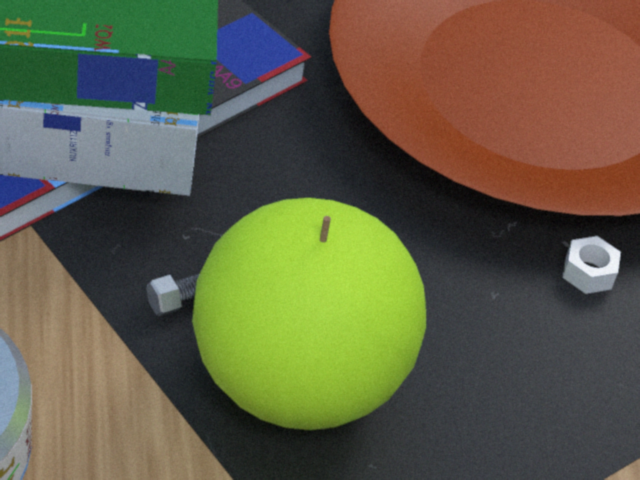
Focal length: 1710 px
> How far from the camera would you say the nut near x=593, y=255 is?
26.3 inches
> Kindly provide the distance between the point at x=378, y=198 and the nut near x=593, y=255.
3.5 inches
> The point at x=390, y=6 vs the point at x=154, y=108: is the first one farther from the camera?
Yes
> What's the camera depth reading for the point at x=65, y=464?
22.7 inches
